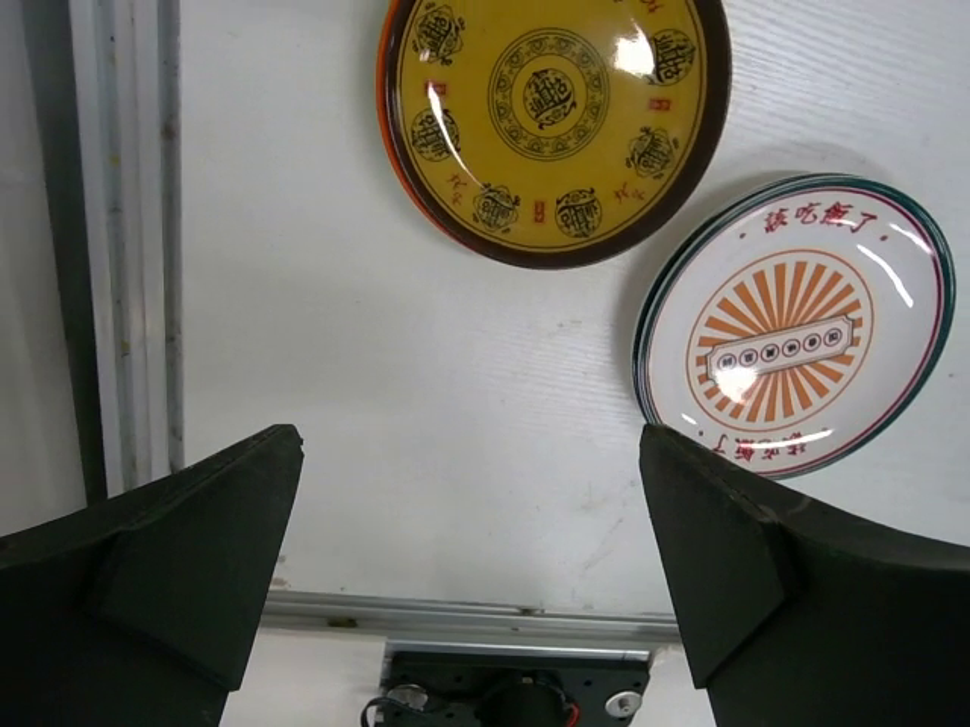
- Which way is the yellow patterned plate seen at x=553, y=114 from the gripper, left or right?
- right
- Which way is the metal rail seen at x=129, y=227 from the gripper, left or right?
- left
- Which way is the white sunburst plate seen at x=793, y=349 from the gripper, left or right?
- right
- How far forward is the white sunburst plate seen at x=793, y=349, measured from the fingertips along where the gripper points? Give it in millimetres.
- 140 mm
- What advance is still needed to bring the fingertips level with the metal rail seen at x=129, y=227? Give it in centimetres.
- 17.1 cm
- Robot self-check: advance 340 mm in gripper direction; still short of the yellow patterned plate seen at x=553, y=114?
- nope
